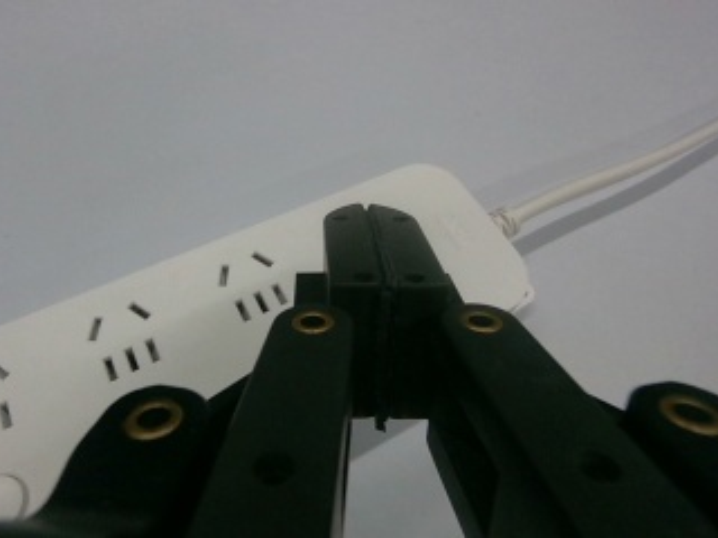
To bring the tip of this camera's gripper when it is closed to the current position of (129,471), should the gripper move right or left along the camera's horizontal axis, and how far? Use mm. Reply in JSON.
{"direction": "left", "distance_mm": 29}

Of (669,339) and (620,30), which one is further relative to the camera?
(620,30)

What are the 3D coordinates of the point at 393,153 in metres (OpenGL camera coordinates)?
(0.016, 0.055, -0.232)

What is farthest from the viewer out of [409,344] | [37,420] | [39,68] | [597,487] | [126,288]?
[39,68]

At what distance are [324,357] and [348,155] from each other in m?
0.172

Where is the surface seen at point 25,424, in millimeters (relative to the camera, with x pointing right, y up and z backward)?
(-91, -43, -126)

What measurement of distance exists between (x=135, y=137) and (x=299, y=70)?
0.300 ft

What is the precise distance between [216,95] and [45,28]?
110 mm

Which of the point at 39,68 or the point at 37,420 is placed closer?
the point at 37,420

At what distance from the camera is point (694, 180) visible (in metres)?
0.243

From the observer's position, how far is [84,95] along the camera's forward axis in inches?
9.13

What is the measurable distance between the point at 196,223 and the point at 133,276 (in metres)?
0.055

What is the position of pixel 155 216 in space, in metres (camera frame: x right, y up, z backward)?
(-0.087, 0.022, -0.202)

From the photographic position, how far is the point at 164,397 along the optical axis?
0.206 ft

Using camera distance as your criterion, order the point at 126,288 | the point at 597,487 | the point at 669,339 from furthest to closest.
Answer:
the point at 669,339 → the point at 126,288 → the point at 597,487

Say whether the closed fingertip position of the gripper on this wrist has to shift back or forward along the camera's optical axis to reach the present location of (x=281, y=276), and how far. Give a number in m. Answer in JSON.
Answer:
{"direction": "forward", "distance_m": 0.044}

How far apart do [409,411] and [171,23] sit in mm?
265

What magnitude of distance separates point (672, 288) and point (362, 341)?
7.07 inches

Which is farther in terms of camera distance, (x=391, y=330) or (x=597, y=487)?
(x=391, y=330)

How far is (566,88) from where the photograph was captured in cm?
26.9

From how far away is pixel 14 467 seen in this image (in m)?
0.121

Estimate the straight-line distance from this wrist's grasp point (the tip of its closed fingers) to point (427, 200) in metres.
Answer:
0.076

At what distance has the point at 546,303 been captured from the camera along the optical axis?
0.656 feet

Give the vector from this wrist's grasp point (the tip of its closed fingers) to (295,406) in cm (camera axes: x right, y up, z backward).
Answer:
(-1.2, -1.1, 5.3)

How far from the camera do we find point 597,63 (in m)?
0.283

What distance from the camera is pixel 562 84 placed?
0.889 ft

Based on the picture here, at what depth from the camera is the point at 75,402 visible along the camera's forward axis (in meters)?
0.131
